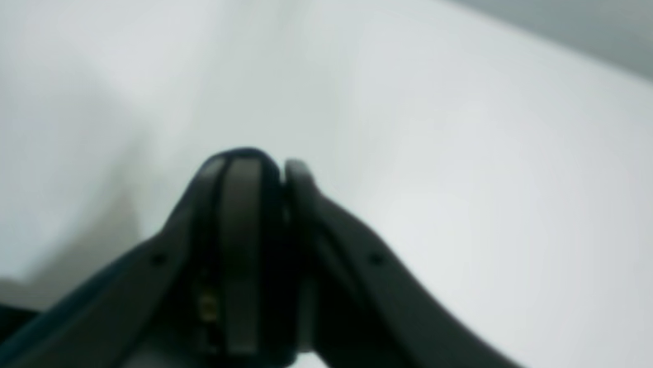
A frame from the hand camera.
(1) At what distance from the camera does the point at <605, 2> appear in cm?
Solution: roughly 40.5 cm
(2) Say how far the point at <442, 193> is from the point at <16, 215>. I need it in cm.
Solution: roughly 24.9 cm
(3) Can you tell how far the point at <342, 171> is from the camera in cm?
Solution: roughly 28.6 cm
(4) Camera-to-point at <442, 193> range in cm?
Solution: roughly 30.5 cm
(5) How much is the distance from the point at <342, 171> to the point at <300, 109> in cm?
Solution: roughly 4.8 cm
